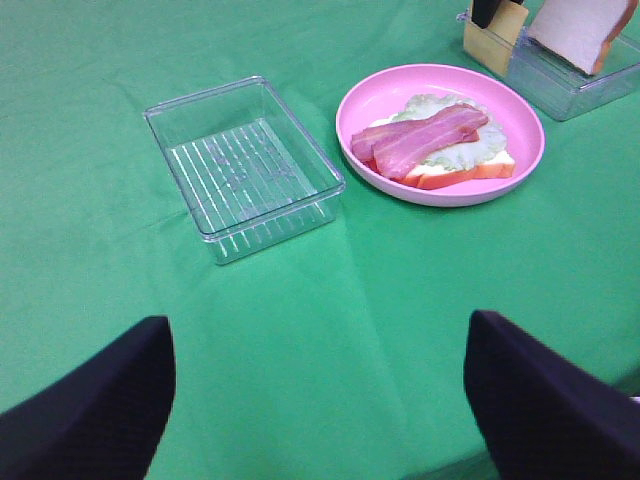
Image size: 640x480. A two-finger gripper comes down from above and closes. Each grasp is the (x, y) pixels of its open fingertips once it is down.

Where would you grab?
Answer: [[151, 186], [195, 173]]

